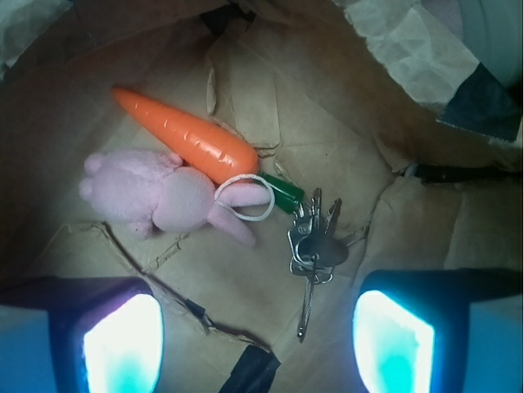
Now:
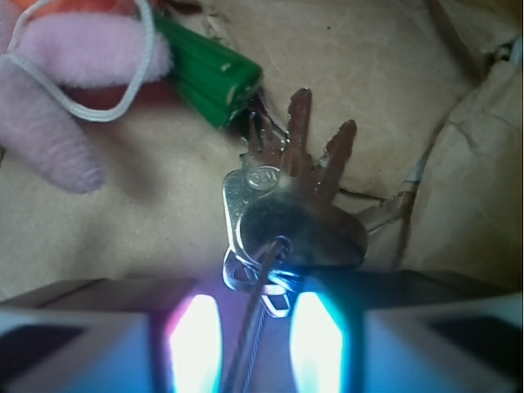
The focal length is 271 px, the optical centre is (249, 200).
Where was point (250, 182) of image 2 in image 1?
[299, 231]
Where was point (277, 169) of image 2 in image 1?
[309, 224]
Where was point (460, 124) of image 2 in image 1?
[385, 199]
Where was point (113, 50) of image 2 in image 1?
[255, 197]
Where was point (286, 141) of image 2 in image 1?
[312, 212]
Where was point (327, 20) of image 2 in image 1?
[326, 151]
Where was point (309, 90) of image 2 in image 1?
[320, 188]
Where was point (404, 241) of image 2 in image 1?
[365, 248]
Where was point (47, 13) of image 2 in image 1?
[229, 186]
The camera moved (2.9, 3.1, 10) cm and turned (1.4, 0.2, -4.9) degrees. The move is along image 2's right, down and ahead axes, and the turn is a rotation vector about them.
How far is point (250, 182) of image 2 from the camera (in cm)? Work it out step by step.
Match in image 1: (299, 231)
Lens distortion: small
Without the rotation = (299, 231) rotated by (-1.4, -0.2, 4.9) degrees = (295, 242)
Shift in y = 242 − 182 = 60 px
Pixels from centre = 242 − 200 = 42 px
Depth = (focal length × move down − pixels from centre × move ahead) ÷ shift = (271 × 3.1 − 42 × 10) ÷ 60 = (840.1 − 420) ÷ 60 = 420.1 ÷ 60 = 7.0 cm
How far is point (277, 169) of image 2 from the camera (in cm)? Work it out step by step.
Match in image 1: (309, 224)
Lens distortion: small
Without the rotation = (309, 224) rotated by (-1.4, -0.2, 4.9) degrees = (306, 236)
Shift in y = 236 − 169 = 67 px
Pixels from centre = 236 − 200 = 36 px
Depth = (focal length × move down − pixels from centre × move ahead) ÷ shift = (271 × 3.1 − 36 × 10) ÷ 67 = (840.1 − 360) ÷ 67 = 480.1 ÷ 67 = 7.2 cm
